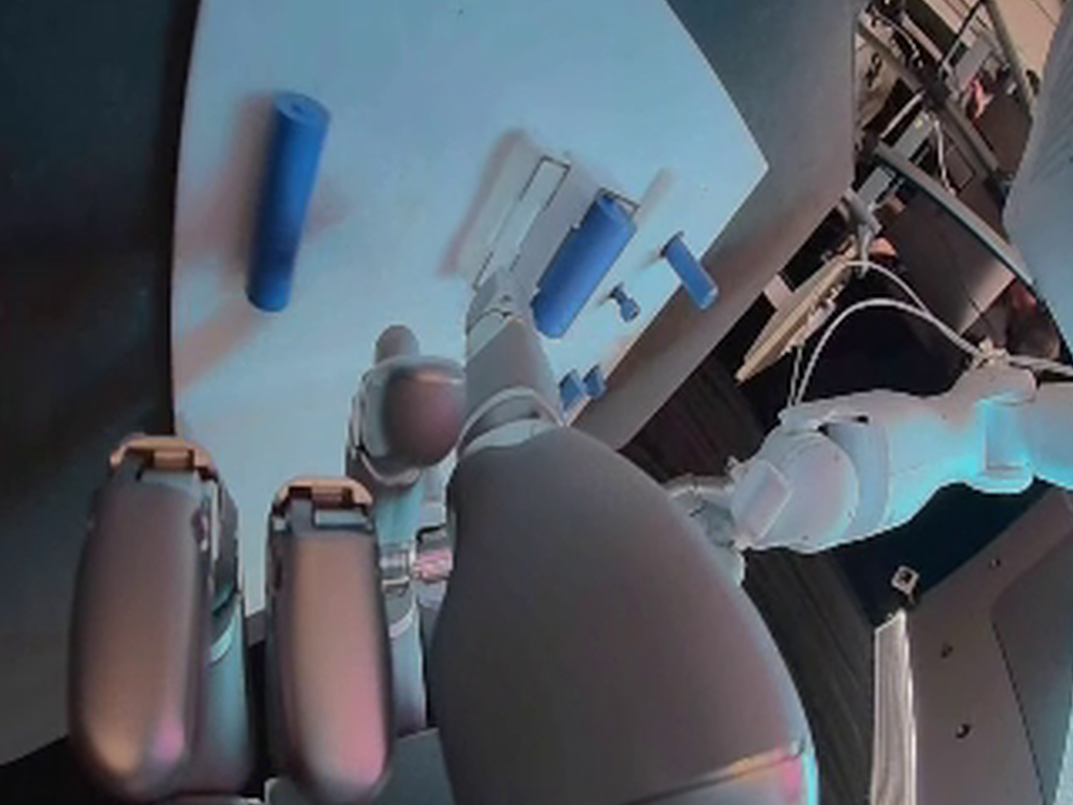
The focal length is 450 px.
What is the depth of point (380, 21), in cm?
9.2
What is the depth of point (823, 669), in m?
1.705
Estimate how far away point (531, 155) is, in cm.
14.9
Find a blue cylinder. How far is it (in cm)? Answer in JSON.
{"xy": [296, 122], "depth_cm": 8.7}
